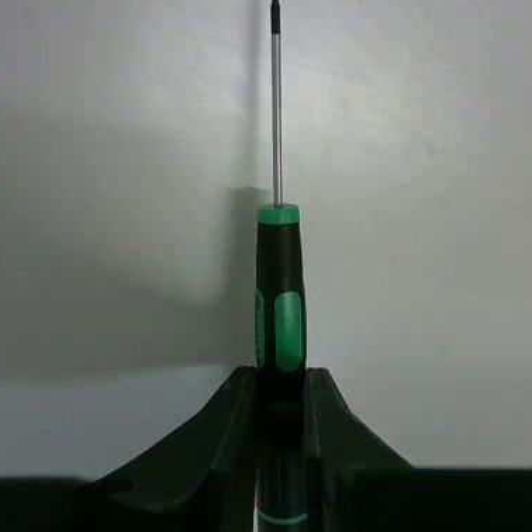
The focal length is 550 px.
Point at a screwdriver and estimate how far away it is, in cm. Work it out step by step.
Location: (280, 342)
Edges: (256, 266), (301, 266)
Apparent span = 301 - 256 = 45 px
Real span ≈ 1.1 cm
Distance from the camera = focal length * real span / apparent span = 550 * 1.1 / 45 = 13.4 cm
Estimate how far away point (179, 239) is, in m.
0.133
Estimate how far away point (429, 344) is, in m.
0.175
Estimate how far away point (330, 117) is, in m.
0.133
